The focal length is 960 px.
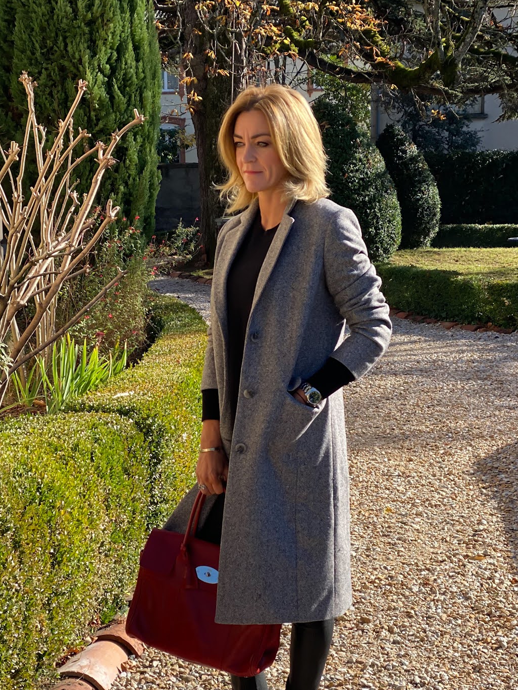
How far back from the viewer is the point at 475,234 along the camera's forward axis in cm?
2110

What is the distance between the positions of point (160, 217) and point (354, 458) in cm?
1747

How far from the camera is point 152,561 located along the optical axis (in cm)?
263

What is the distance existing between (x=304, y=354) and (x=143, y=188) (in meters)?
5.20

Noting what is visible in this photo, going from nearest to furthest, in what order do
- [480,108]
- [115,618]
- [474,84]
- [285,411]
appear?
[285,411]
[115,618]
[474,84]
[480,108]

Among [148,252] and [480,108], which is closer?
[148,252]

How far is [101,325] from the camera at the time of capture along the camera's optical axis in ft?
21.8

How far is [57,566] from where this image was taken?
3.07 meters

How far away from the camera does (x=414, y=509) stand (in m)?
5.25

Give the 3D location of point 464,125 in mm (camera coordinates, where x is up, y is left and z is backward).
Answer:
(6208, -5813, -27798)

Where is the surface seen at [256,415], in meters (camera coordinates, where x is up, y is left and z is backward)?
(-0.18, 0.01, -2.47)

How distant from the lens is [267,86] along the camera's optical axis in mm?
2601

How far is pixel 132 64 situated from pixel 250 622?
5.58 m

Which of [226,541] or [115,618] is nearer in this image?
[226,541]

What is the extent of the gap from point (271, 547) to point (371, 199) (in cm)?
1393

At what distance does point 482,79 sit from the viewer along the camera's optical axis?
16682 mm

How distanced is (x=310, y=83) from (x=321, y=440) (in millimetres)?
13629

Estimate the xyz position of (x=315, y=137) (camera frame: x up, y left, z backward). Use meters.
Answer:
(0.56, -0.15, -2.65)

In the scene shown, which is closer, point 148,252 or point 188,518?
point 188,518

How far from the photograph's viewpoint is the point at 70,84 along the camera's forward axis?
22.4ft

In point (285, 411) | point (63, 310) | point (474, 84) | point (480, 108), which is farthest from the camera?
point (480, 108)

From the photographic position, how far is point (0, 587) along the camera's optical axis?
2.65 metres

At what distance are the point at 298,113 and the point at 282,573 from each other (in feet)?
4.00
